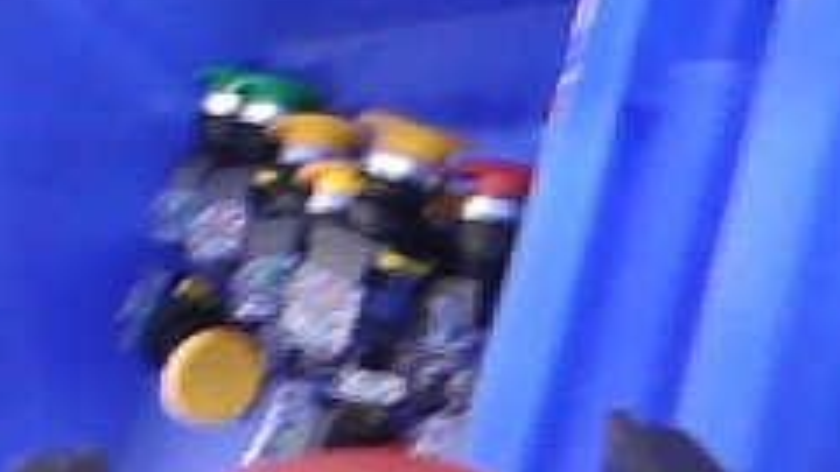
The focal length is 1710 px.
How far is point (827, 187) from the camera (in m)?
0.252
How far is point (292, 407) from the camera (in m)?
0.587
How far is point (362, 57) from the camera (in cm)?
66.7
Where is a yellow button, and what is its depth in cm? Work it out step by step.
Location: (211, 375)
Opposite edges: (213, 330), (213, 421)
Span in the image = 421 − 330 = 91 px
Real span ≈ 3.3 cm
Depth = focal length × real span ÷ span in the image = 1710 × 3.3 ÷ 91 = 62.0 cm
